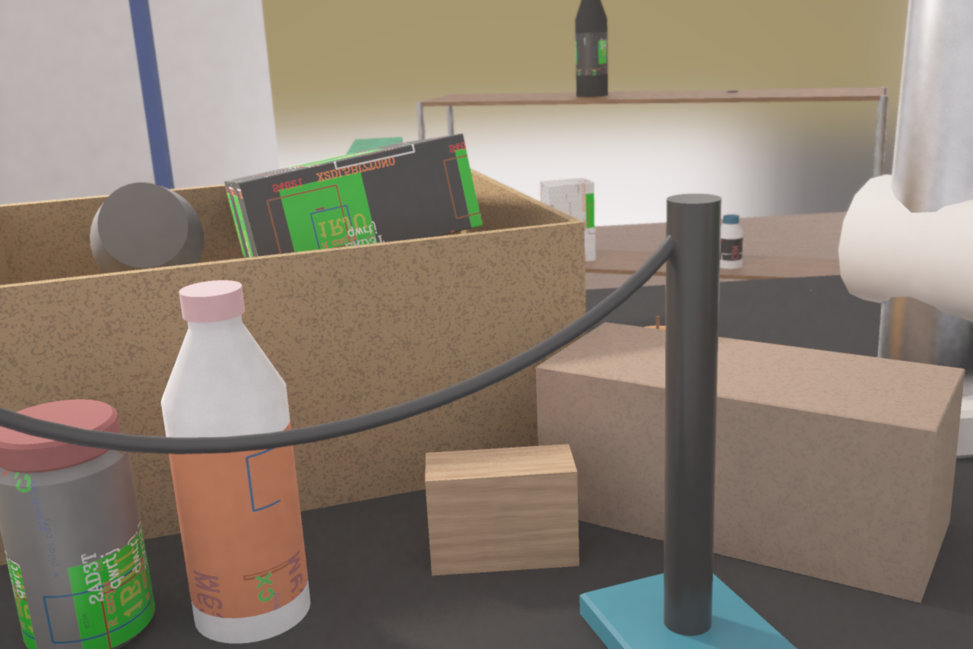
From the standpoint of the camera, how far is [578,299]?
68.2cm

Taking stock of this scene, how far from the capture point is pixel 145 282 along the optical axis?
0.596 m

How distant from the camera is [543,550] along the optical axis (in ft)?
1.906

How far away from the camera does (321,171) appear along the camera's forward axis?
0.663 meters

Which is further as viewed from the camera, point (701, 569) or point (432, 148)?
point (432, 148)

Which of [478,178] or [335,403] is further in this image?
[478,178]

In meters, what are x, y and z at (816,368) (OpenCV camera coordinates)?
(0.191, 0.026, 0.593)

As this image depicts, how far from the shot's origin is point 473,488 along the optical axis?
567mm

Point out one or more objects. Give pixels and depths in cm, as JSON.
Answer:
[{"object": "box", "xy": [786, 452], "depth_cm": 54.9}, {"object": "block", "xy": [502, 509], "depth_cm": 57.2}]

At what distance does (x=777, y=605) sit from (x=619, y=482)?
0.382 ft

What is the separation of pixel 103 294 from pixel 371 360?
0.540 feet

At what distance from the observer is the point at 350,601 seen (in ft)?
1.841

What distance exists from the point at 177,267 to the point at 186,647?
0.214 meters

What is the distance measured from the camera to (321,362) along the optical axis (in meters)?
0.641

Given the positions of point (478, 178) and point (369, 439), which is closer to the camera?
point (369, 439)

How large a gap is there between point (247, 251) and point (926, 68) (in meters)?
0.496

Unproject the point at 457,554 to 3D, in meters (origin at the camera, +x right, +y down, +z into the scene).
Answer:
(-0.017, 0.130, 0.579)

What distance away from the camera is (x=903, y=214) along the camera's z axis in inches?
26.97
